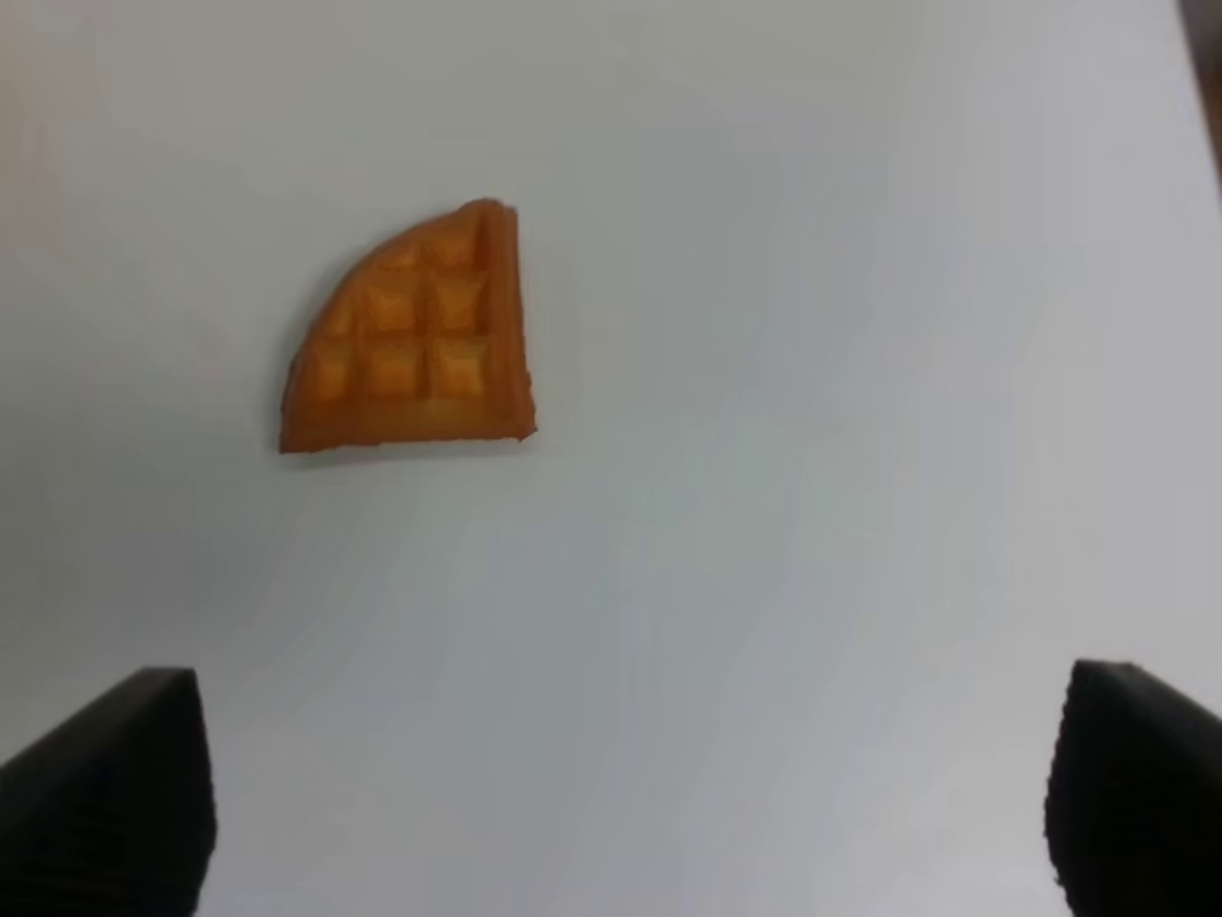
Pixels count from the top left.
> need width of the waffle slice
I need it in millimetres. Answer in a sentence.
The breadth of the waffle slice is about 69 mm.
